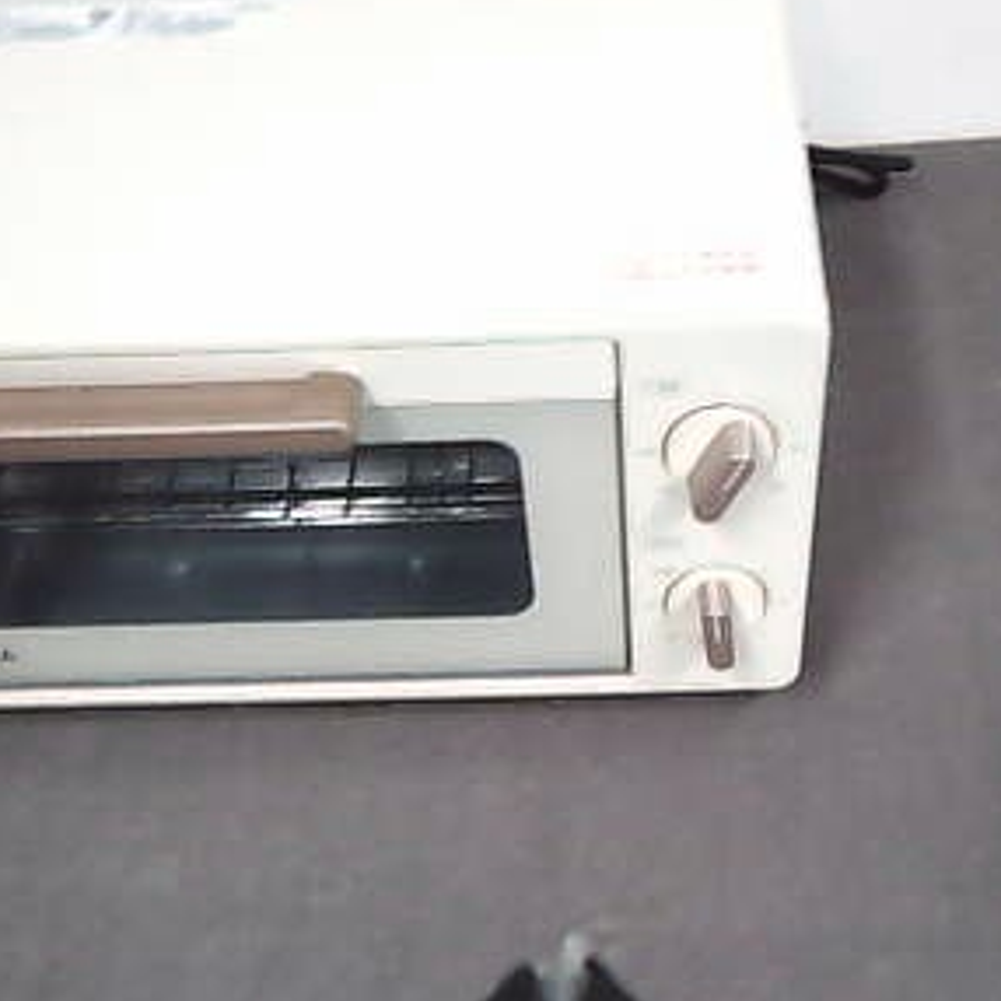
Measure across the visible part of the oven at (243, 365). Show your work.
True span ~ 26.3 cm
Edges: (232, 0), (255, 703)
Apparent span = sqrt((255 - 232)**2 + (703 - 0)**2) = 703 px
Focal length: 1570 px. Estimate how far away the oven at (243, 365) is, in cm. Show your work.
Depth = focal length * true span / apparent span = 1570 * 26.3 / 703 = 58.7 cm
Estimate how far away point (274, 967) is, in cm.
56.9
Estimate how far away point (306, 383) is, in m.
0.481
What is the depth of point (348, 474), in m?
0.533
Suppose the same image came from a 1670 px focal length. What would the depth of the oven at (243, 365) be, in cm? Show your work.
Depth = focal length * true span / apparent span = 1670 * 26.3 / 703 = 62.5 cm
